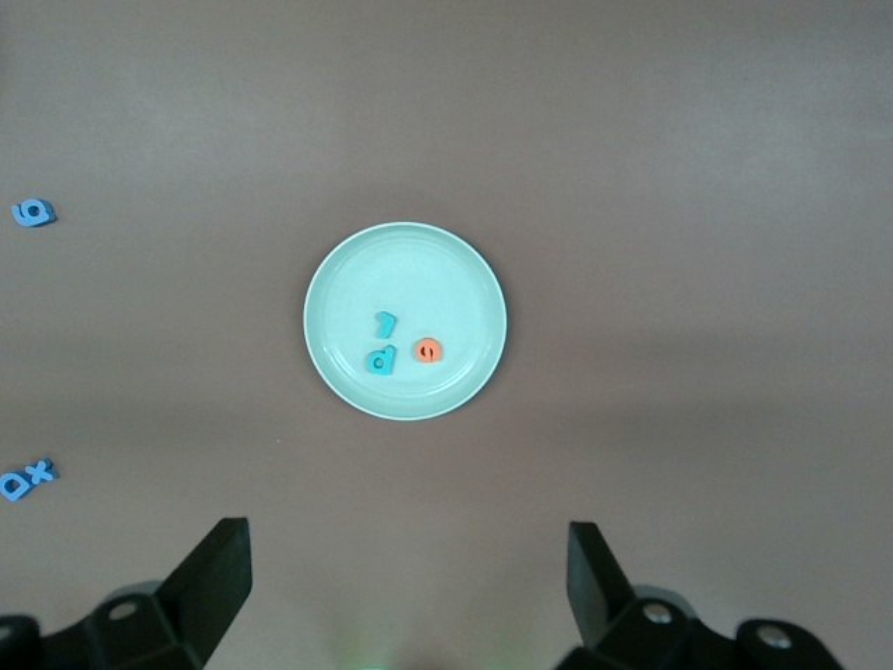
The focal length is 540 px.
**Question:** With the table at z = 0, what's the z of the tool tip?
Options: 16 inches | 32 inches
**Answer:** 16 inches

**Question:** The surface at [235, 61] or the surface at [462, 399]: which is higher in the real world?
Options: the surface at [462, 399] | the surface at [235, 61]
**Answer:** the surface at [462, 399]

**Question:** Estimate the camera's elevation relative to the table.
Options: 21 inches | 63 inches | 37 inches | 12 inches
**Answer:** 21 inches

